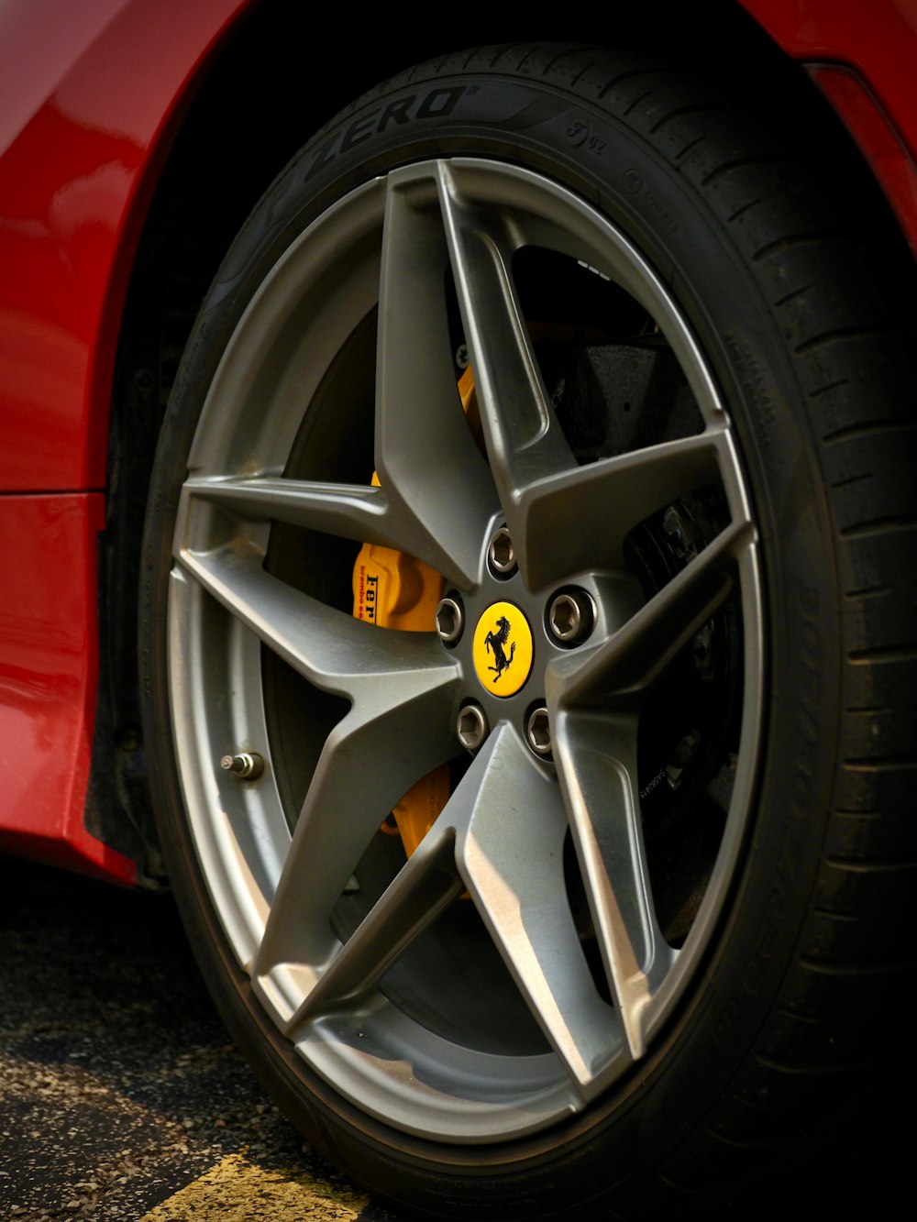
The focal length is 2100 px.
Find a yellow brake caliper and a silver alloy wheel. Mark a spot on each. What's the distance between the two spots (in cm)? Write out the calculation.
Yellow brake caliper: at (409, 611), depth ~ 122.6 cm
Silver alloy wheel: at (425, 672), depth ~ 113.9 cm
Difference across the image ~ 3.5 cm
Depth difference = 122.6 - 113.9 = 8.7 cm
Total distance = sqrt(difference across the image**2 + depth difference**2) = sqrt(3.5**2 + 8.7**2) = 9.4 cm
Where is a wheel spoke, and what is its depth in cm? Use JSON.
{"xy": [424, 396], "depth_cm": 114.9}
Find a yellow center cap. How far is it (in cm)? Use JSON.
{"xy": [502, 649], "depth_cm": 109.9}
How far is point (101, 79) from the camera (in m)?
1.21
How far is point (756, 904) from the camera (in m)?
0.94
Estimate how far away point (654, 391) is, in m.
1.18
